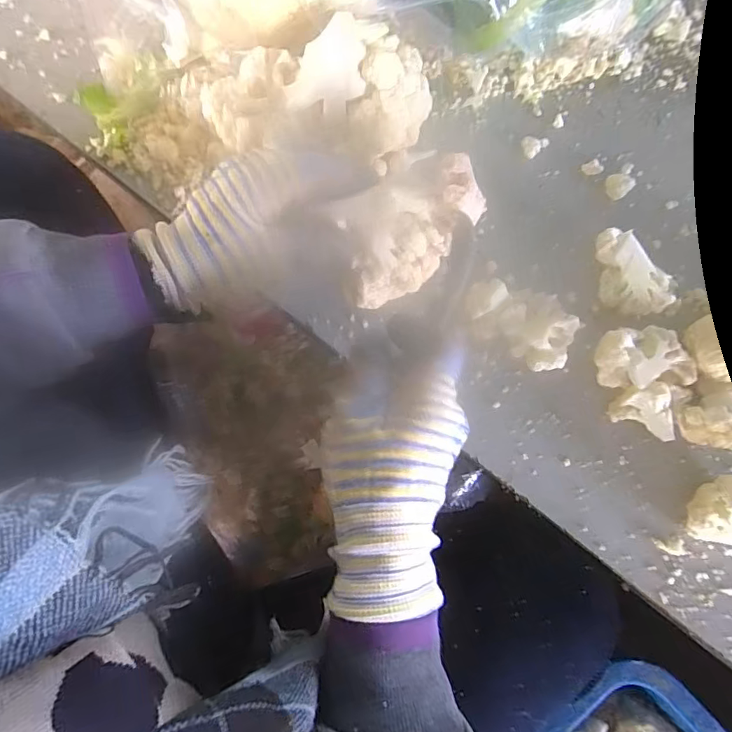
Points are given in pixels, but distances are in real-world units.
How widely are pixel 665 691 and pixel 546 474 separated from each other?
0.16m

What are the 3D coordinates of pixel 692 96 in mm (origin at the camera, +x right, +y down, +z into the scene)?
(250, -207, 381)

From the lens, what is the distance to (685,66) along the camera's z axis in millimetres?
387

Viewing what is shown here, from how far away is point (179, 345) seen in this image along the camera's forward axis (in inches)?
22.46

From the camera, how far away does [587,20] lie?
32.8 centimetres

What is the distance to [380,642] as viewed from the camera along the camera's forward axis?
0.709 feet

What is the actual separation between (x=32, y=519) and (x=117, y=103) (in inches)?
13.80

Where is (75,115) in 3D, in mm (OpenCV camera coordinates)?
(-223, -193, 382)

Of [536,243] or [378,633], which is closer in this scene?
[378,633]

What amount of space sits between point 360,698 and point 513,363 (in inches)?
8.61

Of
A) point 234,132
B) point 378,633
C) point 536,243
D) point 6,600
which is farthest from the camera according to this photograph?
point 536,243

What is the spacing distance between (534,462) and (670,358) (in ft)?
0.36

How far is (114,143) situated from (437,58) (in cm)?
25.4

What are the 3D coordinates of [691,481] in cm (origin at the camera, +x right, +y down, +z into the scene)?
(21.1, 7.5, 32.3)

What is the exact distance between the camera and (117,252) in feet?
0.88

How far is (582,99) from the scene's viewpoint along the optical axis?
0.39 meters

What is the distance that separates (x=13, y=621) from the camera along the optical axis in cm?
13.2

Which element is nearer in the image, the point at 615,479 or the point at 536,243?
the point at 615,479

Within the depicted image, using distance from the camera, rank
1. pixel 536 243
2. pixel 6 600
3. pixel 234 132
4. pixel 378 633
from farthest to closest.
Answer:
pixel 536 243 → pixel 234 132 → pixel 378 633 → pixel 6 600

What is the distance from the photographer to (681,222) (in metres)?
0.36

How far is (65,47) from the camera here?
0.40 meters

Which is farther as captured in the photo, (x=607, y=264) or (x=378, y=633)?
(x=607, y=264)

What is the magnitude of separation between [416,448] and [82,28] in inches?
16.93
